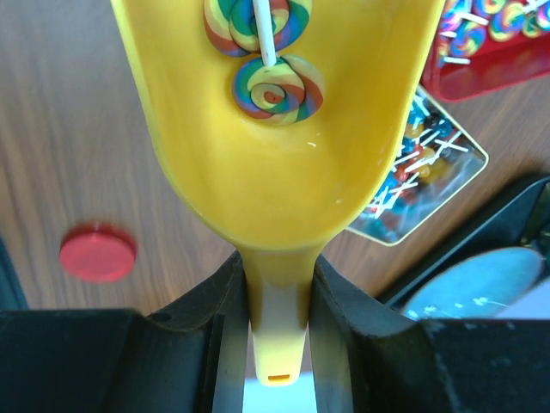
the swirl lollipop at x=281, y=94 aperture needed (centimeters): 1.8
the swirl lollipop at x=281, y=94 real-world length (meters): 0.026
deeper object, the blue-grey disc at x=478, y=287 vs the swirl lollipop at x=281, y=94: blue-grey disc
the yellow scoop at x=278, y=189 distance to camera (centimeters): 10.0
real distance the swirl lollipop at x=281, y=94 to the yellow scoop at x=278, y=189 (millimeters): 27
